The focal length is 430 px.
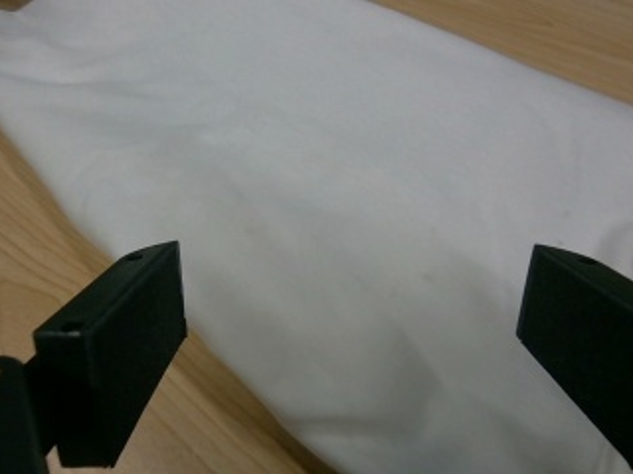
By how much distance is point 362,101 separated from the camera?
0.657 feet

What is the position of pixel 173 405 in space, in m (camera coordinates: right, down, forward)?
(-0.042, 0.049, 0.124)

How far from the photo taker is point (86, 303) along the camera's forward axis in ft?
0.228

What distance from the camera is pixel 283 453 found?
117 mm

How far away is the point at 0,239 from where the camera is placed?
163 millimetres

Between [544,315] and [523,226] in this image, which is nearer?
[544,315]

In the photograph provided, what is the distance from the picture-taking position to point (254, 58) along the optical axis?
8.64 inches

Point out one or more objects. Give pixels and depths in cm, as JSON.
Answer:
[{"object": "cloth", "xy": [319, 168], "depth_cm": 17.6}]

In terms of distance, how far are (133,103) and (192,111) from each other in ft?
0.091

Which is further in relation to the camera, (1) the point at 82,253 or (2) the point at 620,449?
(1) the point at 82,253

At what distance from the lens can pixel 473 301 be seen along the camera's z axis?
141 millimetres

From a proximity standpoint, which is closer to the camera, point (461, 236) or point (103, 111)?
point (461, 236)

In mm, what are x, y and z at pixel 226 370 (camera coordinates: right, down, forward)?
(-27, 41, 131)

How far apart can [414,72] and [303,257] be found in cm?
11.9

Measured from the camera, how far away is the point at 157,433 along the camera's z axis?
0.394 feet

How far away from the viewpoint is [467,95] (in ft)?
0.657

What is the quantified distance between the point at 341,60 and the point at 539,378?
0.169 m

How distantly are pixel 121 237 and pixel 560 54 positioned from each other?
23.2cm
